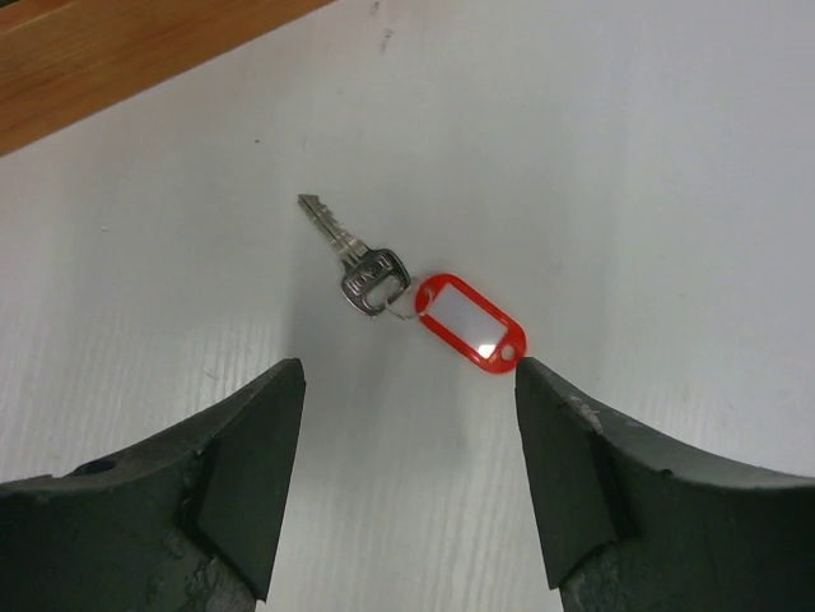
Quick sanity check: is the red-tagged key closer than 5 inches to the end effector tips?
yes

